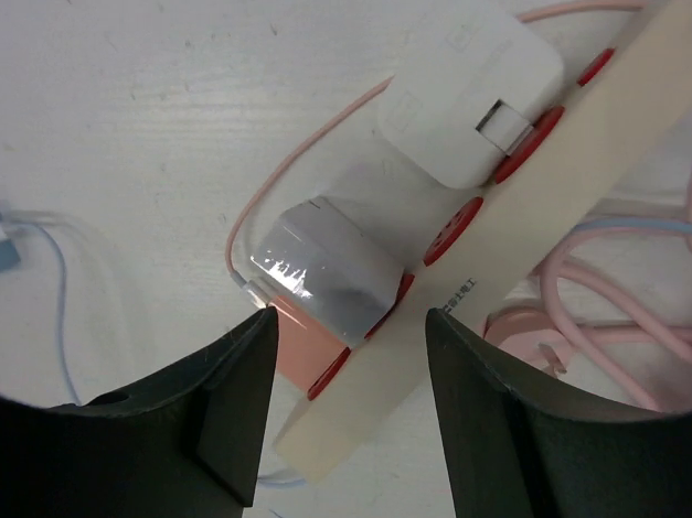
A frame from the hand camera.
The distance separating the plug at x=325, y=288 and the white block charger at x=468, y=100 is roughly 0.092 metres.
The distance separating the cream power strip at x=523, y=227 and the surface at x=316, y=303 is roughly 0.079 metres.
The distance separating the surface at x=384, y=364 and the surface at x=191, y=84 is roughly 0.162 metres.
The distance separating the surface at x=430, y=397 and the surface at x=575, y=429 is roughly 0.189 metres.
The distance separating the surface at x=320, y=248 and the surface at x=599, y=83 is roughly 0.106 metres.
